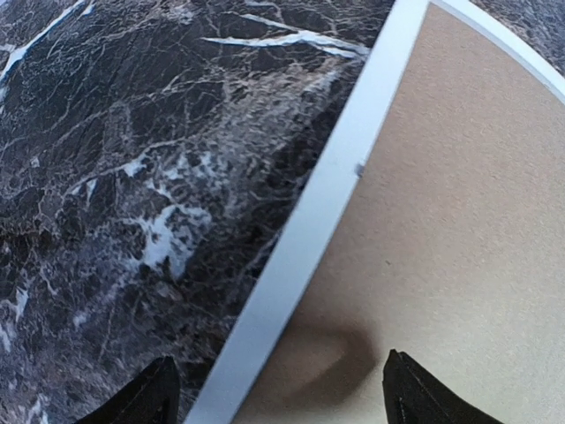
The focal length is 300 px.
The distance from the camera to pixel (x=520, y=171) is 119 mm.
Pixel (x=242, y=178) appears at a camera distance of 118 mm.
The picture puts pixel (x=371, y=342) at a depth of 113 mm.
The camera sees pixel (x=93, y=229) at a depth of 116 mm.
The camera sees pixel (x=114, y=170) at a depth of 118 mm.
Judging by eye, pixel (x=16, y=207) is 116 mm from the camera.
Pixel (x=146, y=360) lies at roughly 111 mm from the camera.
